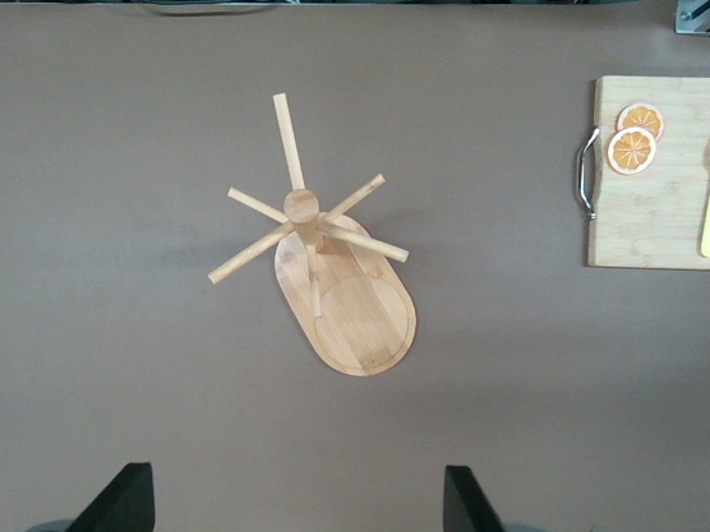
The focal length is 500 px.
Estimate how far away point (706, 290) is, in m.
0.640
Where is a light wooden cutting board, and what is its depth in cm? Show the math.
Position in the image: (648, 225)
Edge pixels: (660, 267), (663, 78)
Span in pixels = sqrt((663 - 660)^2 + (267 - 78)^2) = 189 px
True span ≈ 23.6 cm
Distance from the camera = focal length * true span / span in pixels = 500 * 23.6 / 189 = 62.4 cm
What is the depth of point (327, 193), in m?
0.632
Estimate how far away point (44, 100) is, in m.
0.624
